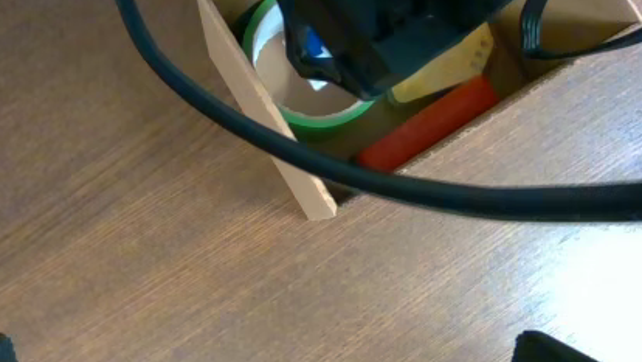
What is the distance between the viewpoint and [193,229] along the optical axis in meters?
0.33

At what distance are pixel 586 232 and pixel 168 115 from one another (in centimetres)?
30.0

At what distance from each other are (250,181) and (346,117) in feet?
0.28

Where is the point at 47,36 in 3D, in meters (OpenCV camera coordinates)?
(-0.190, -0.100, 0.331)

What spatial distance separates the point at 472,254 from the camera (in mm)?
355

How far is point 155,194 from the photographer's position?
33.0cm

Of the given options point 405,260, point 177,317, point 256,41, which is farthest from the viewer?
point 405,260

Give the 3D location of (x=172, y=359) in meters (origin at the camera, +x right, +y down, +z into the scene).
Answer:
(-0.097, 0.117, 0.322)

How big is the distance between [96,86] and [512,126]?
0.954ft

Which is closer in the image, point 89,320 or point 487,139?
point 89,320

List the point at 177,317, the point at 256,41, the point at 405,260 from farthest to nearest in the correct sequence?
the point at 405,260 → the point at 177,317 → the point at 256,41

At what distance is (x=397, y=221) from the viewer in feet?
1.15

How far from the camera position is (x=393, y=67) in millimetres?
155

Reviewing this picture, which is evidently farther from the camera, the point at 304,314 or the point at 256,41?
the point at 304,314

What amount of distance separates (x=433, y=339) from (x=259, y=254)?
13.0 centimetres

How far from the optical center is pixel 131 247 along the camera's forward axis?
0.33 m

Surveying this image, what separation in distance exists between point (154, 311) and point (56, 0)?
0.740ft

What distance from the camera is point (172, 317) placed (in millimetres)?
324

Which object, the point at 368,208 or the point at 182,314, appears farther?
the point at 368,208

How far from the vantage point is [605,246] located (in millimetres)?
367

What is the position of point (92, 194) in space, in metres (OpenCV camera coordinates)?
(-0.154, 0.009, 0.325)

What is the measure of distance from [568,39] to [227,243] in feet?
0.81

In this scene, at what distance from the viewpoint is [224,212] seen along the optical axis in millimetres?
335
